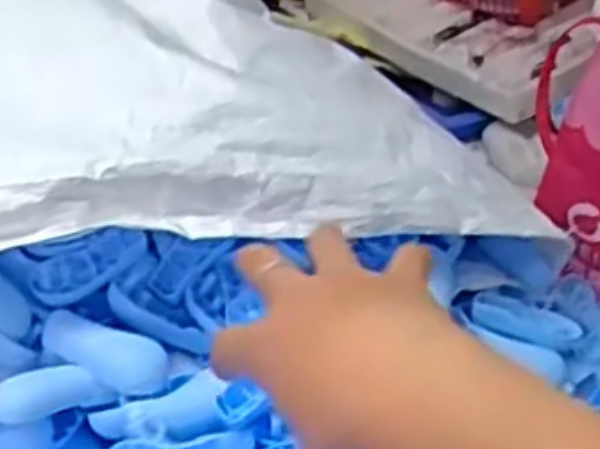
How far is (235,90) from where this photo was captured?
601mm

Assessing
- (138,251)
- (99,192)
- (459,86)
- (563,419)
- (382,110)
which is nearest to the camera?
(563,419)

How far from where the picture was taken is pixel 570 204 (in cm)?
81.3

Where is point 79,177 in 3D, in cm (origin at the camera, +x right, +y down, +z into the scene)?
(-11.0, -2.4, 53.0)

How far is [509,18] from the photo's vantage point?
3.754 feet

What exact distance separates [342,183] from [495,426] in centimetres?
30.3

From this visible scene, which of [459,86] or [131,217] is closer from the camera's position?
[131,217]

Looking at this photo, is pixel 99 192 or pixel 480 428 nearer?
pixel 480 428

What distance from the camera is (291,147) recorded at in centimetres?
60.6

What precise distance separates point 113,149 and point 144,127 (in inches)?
1.28

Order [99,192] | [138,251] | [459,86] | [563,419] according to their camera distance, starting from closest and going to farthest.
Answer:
[563,419]
[99,192]
[138,251]
[459,86]

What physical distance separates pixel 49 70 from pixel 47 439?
0.202 metres

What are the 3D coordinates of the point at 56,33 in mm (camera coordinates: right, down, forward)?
(-141, -111, 607)

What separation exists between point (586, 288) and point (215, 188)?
1.186ft

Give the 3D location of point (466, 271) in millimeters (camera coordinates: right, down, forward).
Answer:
(107, 30, 672)

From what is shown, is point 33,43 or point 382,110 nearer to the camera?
point 33,43

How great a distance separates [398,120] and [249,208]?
0.462 ft

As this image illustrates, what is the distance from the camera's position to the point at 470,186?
2.157 feet

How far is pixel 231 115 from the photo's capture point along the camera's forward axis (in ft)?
1.947

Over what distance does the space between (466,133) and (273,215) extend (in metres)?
0.551

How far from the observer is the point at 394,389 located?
32.3cm

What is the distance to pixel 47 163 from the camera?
1.759 feet

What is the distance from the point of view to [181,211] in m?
0.559
